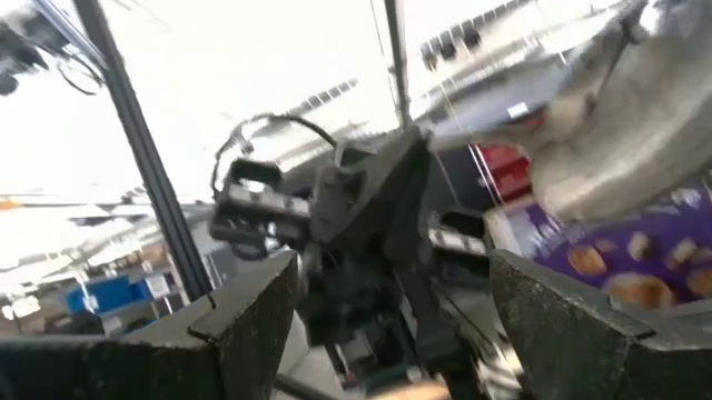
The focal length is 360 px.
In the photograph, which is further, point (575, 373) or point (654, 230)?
point (654, 230)

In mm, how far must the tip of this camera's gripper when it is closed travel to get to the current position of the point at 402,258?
126

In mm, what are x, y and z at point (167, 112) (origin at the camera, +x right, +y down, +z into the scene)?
(-1777, -837, 3340)

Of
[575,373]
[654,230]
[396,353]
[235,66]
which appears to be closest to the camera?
[575,373]

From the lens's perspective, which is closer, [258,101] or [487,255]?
[487,255]

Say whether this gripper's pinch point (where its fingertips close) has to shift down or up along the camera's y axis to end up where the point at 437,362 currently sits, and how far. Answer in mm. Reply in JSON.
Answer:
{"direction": "down", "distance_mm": 231}

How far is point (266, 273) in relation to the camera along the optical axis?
8.7 cm

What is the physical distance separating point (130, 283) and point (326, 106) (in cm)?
266.3

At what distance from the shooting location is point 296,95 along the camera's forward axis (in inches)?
149.38

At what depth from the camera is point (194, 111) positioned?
3.468m

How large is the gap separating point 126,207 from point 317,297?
14.404ft

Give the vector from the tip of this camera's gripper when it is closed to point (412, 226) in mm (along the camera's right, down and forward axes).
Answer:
(22, -4, 106)

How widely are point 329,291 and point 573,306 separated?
8.22 inches

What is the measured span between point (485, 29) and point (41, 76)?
11.523ft

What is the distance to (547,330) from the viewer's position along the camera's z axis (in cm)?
7.8

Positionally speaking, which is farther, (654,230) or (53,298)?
(53,298)

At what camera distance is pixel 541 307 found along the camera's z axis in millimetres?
80

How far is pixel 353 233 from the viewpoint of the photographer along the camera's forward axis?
21.2cm

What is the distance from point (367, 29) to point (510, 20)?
134.4 centimetres

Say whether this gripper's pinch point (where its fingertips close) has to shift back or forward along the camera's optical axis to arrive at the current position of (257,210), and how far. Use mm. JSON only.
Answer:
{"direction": "forward", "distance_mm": 105}

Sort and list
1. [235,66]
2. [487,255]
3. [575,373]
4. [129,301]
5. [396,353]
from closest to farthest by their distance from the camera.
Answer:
[575,373] → [487,255] → [396,353] → [235,66] → [129,301]

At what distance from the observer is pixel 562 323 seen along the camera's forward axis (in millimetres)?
73

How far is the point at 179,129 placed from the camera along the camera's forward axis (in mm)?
3619

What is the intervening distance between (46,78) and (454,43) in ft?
10.650

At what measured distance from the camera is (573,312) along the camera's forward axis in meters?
0.069

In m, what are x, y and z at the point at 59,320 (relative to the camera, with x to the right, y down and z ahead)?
(-2.689, 1.065, 3.216)

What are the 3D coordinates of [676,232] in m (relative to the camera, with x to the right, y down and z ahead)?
(0.327, 0.031, 0.366)
